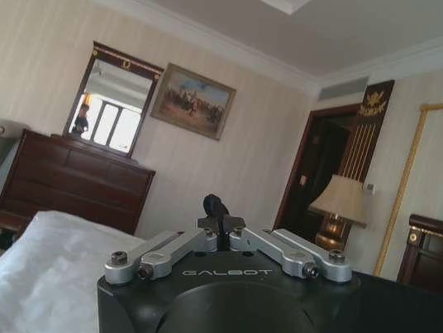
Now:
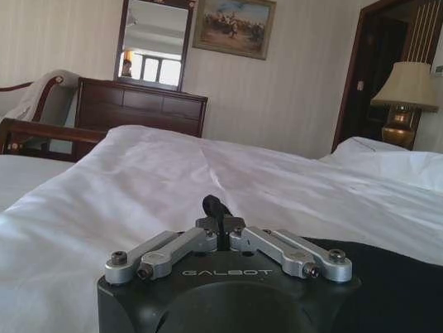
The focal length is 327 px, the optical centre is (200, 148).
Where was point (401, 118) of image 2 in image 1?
[333, 228]
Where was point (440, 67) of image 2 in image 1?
[371, 185]
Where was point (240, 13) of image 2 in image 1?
[202, 93]
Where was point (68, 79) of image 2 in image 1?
[10, 131]
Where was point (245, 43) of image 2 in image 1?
[202, 122]
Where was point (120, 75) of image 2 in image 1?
[70, 131]
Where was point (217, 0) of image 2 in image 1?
[182, 77]
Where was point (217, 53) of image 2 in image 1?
[174, 126]
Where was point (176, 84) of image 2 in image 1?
[128, 148]
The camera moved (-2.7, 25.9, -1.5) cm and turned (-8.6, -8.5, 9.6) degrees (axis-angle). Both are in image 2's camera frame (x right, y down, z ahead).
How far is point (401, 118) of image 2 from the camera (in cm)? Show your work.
Same point in image 1: (333, 228)
Lens distortion: small
Without the rotation = (333, 228) rotated by (8.6, 8.5, -9.6) degrees = (398, 153)
Shift in y = 153 − 118 = 35 px
Pixels from centre = 153 − 148 = 5 px
Depth = (focal length × move down − pixels from centre × move ahead) ÷ shift = (327 × 25.9 − 5 × (-1.5)) ÷ 35 = (8469.3 − (-7.5)) ÷ 35 = 8476.8 ÷ 35 = 242.2 cm
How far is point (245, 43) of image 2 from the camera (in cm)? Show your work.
Same point in image 1: (202, 122)
Lens distortion: small
Without the rotation = (202, 122) rotated by (8.6, 8.5, -9.6) degrees = (243, 67)
Shift in y = 67 − 43 = 24 px
Pixels from centre = 67 − 148 = -81 px
Depth = (focal length × move down − pixels from centre × move ahead) ÷ shift = (327 × 25.9 − (-81) × (-1.5)) ÷ 24 = (8469.3 − 121.5) ÷ 24 = 8347.8 ÷ 24 = 347.8 cm
